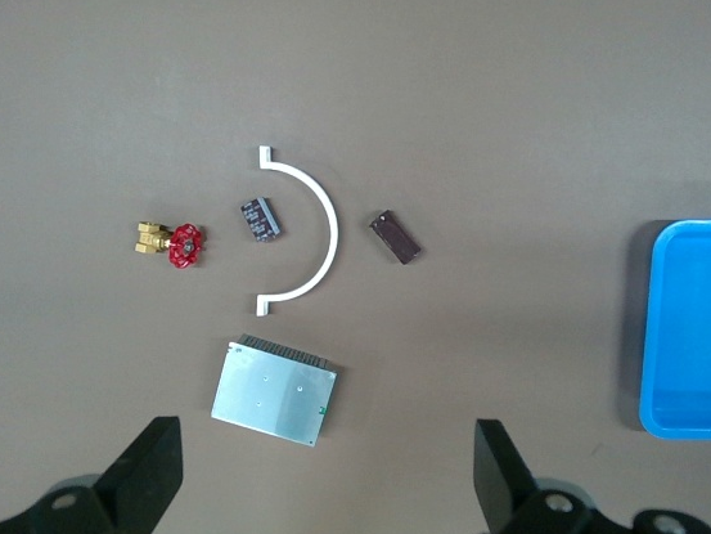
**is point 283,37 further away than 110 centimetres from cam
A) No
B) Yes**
A

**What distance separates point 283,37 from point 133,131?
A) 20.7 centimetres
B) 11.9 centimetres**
A

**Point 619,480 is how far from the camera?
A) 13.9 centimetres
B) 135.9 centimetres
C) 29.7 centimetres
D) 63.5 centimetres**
D

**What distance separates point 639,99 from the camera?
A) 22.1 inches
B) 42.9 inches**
A

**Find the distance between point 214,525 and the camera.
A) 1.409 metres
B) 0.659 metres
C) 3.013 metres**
B

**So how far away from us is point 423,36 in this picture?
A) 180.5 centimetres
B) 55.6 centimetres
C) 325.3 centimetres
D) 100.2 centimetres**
B

